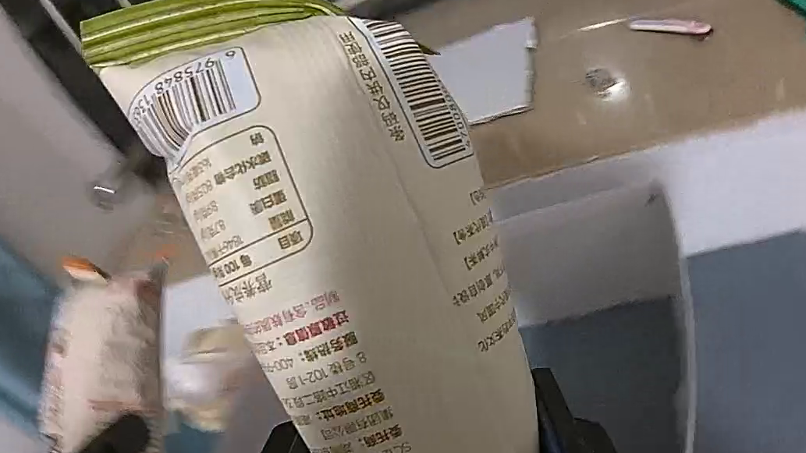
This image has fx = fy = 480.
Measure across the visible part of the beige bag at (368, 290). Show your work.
True size ≈ 4.9 cm
Endpoints: (255, 353), (493, 223)
Size in pixels = sqrt((493 - 255)^2 + (353 - 223)^2) = 271 px
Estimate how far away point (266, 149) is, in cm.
7.1
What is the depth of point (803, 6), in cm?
28.4
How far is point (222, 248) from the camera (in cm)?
7.2
